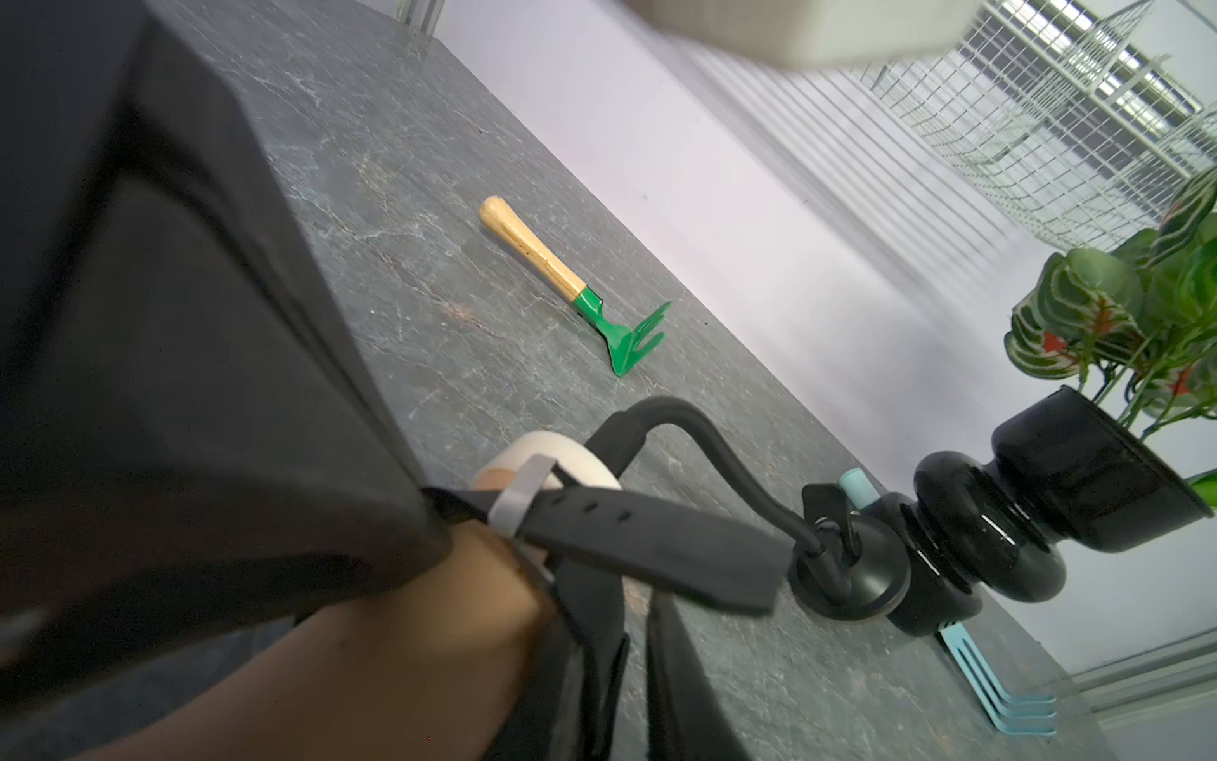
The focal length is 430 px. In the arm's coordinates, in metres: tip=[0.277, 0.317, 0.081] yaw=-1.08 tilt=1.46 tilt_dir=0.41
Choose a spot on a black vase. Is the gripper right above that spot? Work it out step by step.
Black vase: at (1075, 482)
Going straight down, the gripper lands at: (484, 722)
Gap right in the picture: about 0.296 m
Gap up in the picture: about 0.132 m
Picture right, in the arm's axes = (cos(yaw), sin(yaw)) = (cos(-1.08), sin(-1.08)) = (0.471, -0.882)
Picture up, in the arm's axes = (-sin(yaw), cos(yaw)) = (0.882, 0.471)
Move = gap right * picture right + gap up * picture up = 0.296 * (0.471, -0.882) + 0.132 * (0.882, 0.471) = (0.256, -0.199) m
New position = tip + move = (0.277, 0.317) + (0.256, -0.199) = (0.533, 0.118) m
Distance to move = sqrt(0.256^2 + (-0.199)^2) = 0.324 m
Lined up (within 0.02 m)? 0.324 >= 0.02, so no
